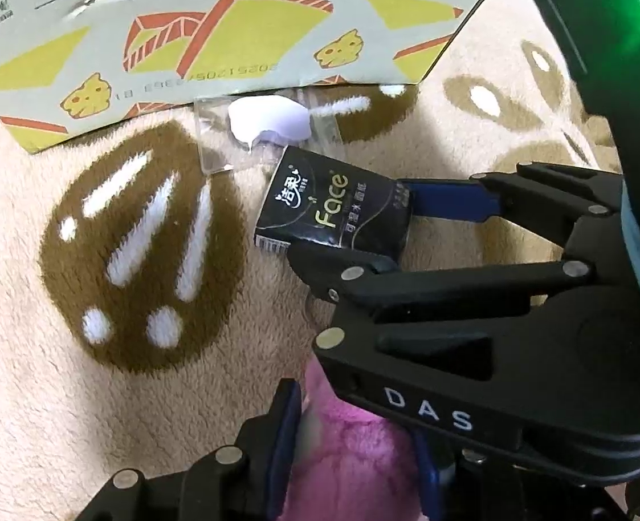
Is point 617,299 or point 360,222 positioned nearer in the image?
point 617,299

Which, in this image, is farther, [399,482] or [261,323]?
[261,323]

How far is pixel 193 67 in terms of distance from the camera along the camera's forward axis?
5.61 inches

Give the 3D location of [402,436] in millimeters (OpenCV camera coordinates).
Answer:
(22, 47, 84)

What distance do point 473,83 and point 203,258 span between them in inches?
8.69

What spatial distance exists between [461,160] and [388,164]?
0.05 metres

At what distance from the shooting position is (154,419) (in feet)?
0.44

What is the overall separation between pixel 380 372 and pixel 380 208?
98mm

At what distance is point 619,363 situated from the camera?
41mm

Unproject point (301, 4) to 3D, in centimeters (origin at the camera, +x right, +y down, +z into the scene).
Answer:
(-1.1, -11.1, 12.3)

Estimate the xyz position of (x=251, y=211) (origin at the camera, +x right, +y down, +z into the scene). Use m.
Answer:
(-0.033, -0.024, 0.165)

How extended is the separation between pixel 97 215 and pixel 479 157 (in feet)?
0.72

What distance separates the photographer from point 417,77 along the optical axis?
7.69 inches

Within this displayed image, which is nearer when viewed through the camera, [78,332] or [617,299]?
[617,299]

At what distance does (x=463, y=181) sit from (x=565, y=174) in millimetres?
45

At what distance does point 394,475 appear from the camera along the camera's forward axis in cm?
7.6

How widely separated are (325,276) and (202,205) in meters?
0.08

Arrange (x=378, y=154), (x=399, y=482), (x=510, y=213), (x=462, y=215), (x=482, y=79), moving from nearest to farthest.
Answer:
(x=399, y=482) < (x=510, y=213) < (x=462, y=215) < (x=378, y=154) < (x=482, y=79)

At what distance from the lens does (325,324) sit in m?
0.16

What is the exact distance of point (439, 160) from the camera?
193 mm

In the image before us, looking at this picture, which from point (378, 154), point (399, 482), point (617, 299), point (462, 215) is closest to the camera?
point (617, 299)

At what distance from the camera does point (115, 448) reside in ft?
0.41

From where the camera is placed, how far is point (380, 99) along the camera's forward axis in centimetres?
19.7
